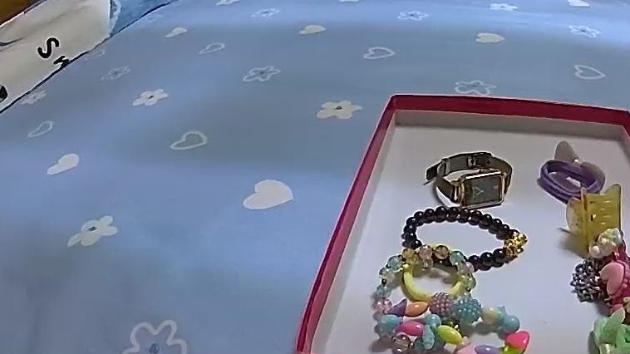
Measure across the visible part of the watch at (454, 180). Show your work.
True size ≈ 6.8 cm
Edge pixels: (425, 180), (510, 180)
Size in pixels = 510 - 425 = 85 px
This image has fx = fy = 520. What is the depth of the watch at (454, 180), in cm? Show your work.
Depth = focal length · true size / size in pixels = 520 · 6.8 / 85 = 41.6 cm
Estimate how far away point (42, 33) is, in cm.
74.1
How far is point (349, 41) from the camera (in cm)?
67.8
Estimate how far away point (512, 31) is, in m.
0.688
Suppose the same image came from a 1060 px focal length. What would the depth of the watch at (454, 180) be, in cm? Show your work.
Depth = focal length · true size / size in pixels = 1060 · 6.8 / 85 = 84.8 cm
